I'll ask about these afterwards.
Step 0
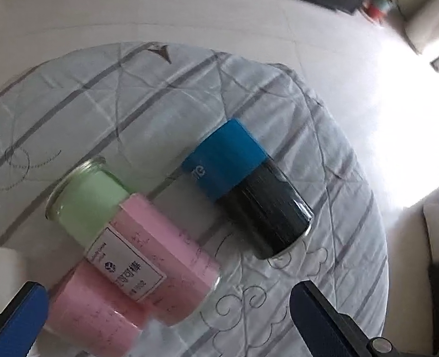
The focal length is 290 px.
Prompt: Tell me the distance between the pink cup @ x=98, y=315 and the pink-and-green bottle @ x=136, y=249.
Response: It comes to 2.2 inches.

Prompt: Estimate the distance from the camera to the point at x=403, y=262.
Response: Maybe 48.8 inches.

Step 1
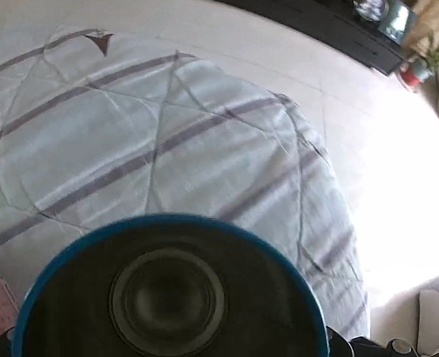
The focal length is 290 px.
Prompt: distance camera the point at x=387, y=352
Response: It's about 2.7 inches away.

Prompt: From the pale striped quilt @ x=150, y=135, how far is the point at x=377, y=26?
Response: roughly 67.4 inches

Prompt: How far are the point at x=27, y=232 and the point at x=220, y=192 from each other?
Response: Roughly 5.0 inches in a straight line.

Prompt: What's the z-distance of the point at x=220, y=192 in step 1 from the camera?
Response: Roughly 7.5 inches.

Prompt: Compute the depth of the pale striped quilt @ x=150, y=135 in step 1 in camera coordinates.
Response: I'd estimate 7.5 inches.

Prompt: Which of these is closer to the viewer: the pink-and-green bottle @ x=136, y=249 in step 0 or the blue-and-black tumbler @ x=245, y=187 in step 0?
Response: The pink-and-green bottle is in front.

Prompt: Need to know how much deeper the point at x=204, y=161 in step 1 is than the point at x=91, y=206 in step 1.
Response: Just about 1.2 inches.

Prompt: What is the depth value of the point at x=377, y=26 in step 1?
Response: The depth is 51.9 inches.

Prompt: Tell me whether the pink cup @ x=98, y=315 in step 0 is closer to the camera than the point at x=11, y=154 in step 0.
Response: yes

